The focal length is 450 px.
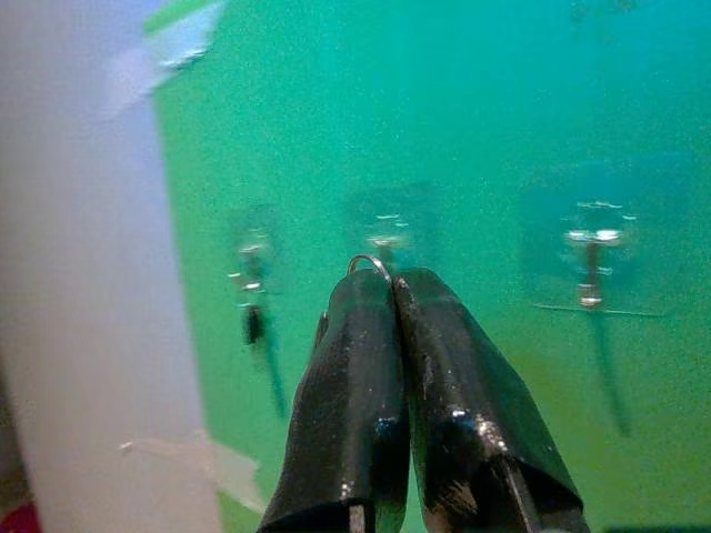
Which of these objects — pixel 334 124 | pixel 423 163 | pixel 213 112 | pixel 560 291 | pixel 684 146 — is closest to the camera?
pixel 684 146

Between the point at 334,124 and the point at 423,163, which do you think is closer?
the point at 423,163

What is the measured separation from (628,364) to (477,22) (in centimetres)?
12.8

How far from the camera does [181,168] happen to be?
0.296 meters

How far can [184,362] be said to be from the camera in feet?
1.146

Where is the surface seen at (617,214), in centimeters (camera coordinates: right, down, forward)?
(8.3, -1.5, 14.2)

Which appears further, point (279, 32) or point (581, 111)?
point (279, 32)

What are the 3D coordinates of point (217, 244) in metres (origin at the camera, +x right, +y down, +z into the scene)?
(-0.087, -0.010, 0.283)

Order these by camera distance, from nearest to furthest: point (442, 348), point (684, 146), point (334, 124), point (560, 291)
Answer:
1. point (442, 348)
2. point (684, 146)
3. point (560, 291)
4. point (334, 124)

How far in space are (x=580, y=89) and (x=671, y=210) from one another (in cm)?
4.6

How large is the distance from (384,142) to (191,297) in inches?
7.70

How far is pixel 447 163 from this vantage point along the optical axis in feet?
0.574

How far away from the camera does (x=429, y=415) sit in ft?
0.203

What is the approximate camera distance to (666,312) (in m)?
0.139

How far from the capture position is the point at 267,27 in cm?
22.3

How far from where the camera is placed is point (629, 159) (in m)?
0.137

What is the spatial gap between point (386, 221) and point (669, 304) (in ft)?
0.352

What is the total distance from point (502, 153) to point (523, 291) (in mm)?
50

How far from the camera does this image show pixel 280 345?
0.258m

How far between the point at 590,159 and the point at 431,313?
10.3cm

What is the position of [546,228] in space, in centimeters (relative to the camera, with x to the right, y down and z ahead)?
(6.6, -1.1, 15.6)

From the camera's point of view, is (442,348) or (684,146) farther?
(684,146)

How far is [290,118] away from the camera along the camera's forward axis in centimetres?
22.4
